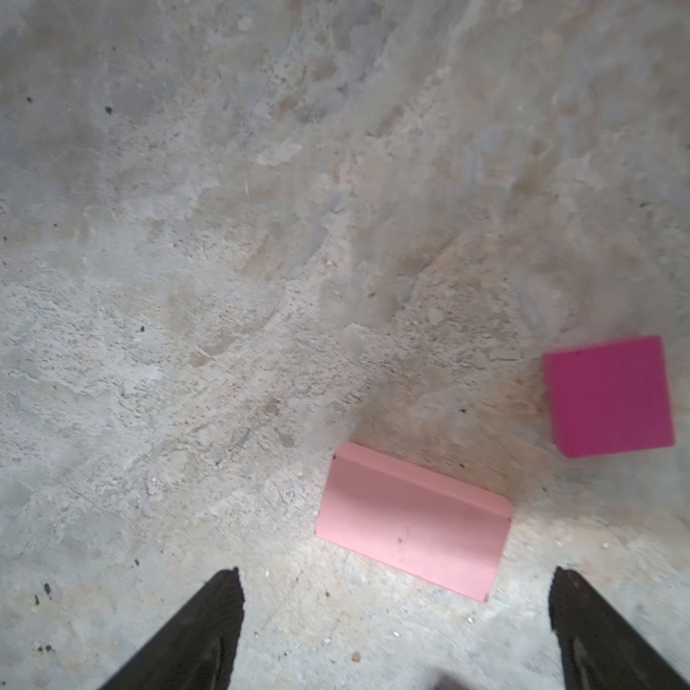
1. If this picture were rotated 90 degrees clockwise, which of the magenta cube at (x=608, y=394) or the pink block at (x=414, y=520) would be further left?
the pink block
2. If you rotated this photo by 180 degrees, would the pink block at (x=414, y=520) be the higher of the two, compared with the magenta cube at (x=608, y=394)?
yes
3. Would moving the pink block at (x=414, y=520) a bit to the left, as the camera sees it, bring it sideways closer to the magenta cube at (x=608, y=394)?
no
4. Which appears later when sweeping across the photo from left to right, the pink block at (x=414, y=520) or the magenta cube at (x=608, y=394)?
the magenta cube
